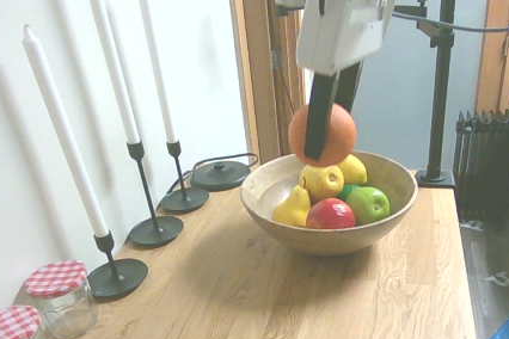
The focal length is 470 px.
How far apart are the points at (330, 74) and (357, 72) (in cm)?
9.3
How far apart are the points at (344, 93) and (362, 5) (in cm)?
11.4
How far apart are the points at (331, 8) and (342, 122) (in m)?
0.183
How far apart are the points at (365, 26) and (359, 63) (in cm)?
5.8
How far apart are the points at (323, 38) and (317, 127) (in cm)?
11.2
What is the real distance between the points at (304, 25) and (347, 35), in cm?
4.5
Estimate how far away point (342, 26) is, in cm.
40.5
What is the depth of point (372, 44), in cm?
52.9
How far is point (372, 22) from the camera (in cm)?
49.8
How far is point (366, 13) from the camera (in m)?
0.475
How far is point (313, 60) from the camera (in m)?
0.413
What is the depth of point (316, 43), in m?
0.407
